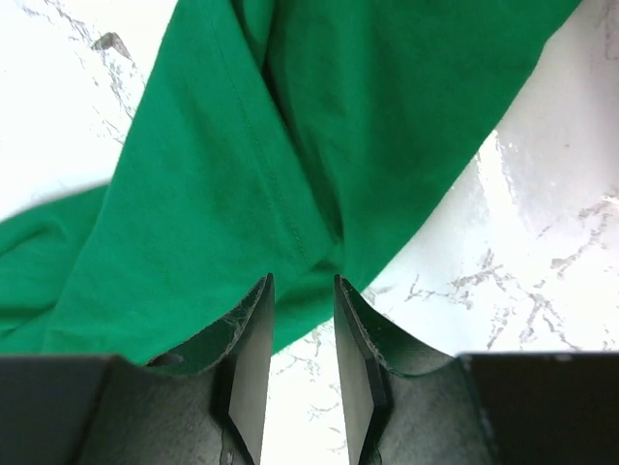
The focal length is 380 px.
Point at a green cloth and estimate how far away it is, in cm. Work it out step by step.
Location: (304, 130)
Opposite edges: (154, 67), (391, 257)
Apparent size = √((391 - 154)² + (257 - 67)²) = 304 px
True size ≈ 14.7 cm
Depth = focal length · true size / apparent size = 380 · 14.7 / 304 = 18.4 cm
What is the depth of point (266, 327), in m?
0.111
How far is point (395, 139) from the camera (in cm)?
16.8
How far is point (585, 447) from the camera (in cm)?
2.9
